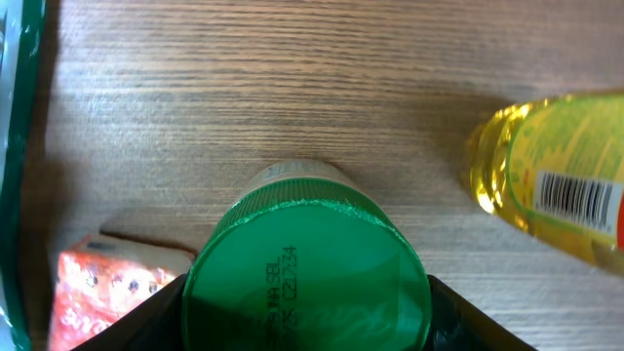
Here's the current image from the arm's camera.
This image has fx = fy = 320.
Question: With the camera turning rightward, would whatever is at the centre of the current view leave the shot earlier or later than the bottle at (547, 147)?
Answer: earlier

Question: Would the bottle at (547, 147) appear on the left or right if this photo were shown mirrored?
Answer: left

